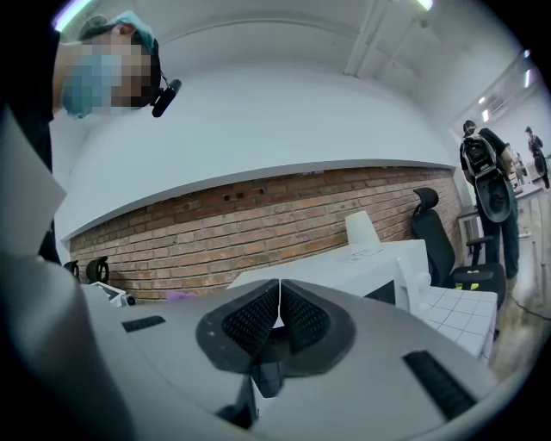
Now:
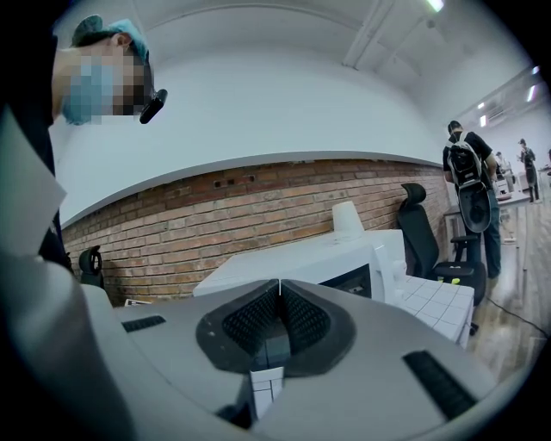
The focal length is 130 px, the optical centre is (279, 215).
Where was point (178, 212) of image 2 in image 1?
[187, 226]
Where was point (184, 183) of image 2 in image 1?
[193, 197]
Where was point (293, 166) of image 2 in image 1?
[302, 178]
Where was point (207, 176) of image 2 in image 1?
[216, 189]
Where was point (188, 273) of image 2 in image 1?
[197, 288]
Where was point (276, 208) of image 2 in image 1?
[287, 220]
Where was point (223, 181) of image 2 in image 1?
[232, 194]
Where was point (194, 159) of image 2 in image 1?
[202, 173]
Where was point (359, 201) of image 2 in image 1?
[372, 211]
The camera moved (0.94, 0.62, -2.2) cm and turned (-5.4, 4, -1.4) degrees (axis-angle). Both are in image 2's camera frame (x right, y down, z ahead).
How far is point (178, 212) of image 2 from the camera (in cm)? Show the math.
Match in image 1: (187, 226)
Lens distortion: too large to triangulate
Depth ≈ 61.7 cm
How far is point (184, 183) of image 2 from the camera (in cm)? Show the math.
Match in image 1: (193, 197)
Lens distortion: too large to triangulate
Depth ≈ 64.1 cm
